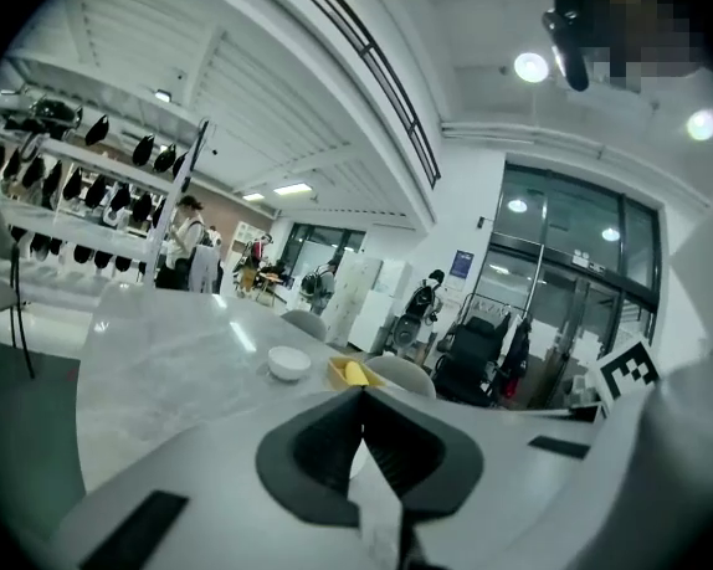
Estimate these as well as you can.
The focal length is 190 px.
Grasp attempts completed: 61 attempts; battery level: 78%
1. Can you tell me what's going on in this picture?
A gripper camera looks across a pale tabletop holding a white bowl and a yellow container, with several people, shelving and large glass doors in the bright room behind.
2. does the camera sit more than 2.6 ft from the white dish at (290, 363)
Write 1 for yes and 0 for no.
0
3. I'm trying to tell which is farther from the camera, the spot at pixel (323, 132) or the spot at pixel (311, 220). Answer in a sentence.
The spot at pixel (311, 220) is farther.
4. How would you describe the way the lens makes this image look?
Wide-angle, with fisheye distortion and dark corners
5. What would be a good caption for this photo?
A gripper's view over a table in a busy, high-ceilinged workspace.
6. Can you measure the white dish at (290, 363) to the spot at pixel (485, 338)? Answer in a sentence.
It comes to 7 ft.
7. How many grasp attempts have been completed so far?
So far, 61 attempts have been completed.
